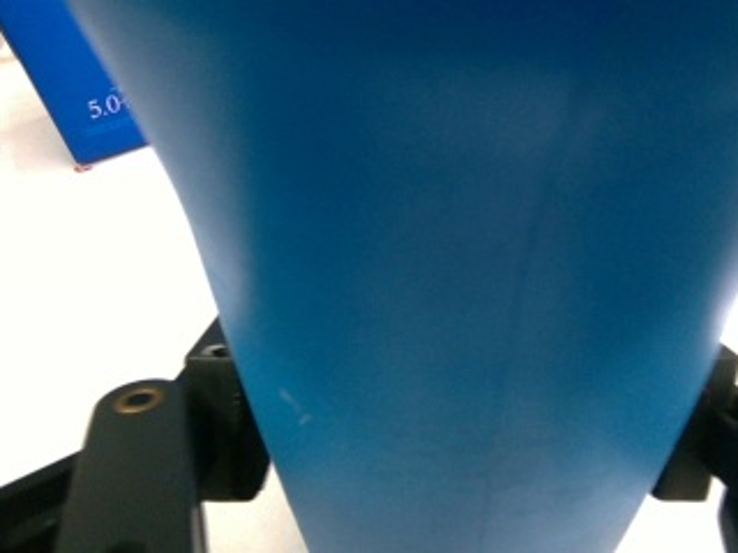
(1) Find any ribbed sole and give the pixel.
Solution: This photo doesn't show any ribbed sole.
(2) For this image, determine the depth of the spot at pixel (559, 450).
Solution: 55 millimetres
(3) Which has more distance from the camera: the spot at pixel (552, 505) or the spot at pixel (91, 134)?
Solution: The spot at pixel (91, 134)
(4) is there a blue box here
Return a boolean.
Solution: True
